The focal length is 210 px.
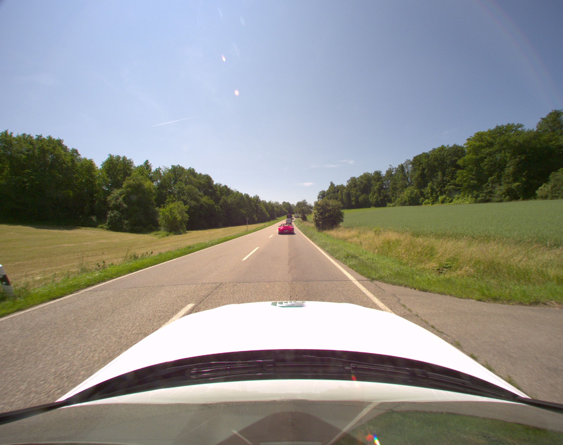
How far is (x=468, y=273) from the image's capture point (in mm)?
6767

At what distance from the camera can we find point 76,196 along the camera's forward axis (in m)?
59.7

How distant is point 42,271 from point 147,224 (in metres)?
49.2

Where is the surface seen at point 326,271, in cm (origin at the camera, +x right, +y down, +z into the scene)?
(126, 153, 645)

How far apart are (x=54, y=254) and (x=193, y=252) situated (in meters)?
14.3

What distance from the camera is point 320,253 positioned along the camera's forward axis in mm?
9866

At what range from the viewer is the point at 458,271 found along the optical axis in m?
6.87

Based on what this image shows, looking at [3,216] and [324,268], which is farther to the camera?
[3,216]

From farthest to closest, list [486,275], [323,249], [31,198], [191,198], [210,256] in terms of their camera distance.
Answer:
[191,198] → [31,198] → [323,249] → [210,256] → [486,275]

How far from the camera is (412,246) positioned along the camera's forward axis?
11.1m

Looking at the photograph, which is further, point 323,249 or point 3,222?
point 3,222

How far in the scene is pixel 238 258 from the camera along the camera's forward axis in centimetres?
913

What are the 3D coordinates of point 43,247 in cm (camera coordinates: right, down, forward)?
(-2480, 266, 2163)

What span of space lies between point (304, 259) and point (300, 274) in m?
2.48

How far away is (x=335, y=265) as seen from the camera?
282 inches

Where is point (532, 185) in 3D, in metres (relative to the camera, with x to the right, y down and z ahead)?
(81.33, -11.51, 69.40)

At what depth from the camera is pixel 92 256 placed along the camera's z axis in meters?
16.8

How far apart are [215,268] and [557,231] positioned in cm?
1972

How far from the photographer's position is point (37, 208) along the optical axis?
1827 inches

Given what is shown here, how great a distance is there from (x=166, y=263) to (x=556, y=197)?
97.5m

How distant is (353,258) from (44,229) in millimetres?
58095

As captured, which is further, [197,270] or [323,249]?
[323,249]

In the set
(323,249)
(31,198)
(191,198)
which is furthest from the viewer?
(191,198)
